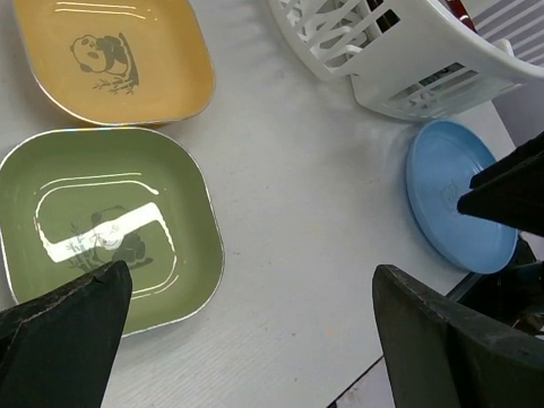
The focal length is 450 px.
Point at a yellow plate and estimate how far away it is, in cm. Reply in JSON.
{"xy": [111, 33], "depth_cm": 37.1}
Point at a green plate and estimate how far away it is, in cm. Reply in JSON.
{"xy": [88, 197], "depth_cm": 32.4}
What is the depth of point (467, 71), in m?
0.434
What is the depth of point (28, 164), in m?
0.292
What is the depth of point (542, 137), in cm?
39.5
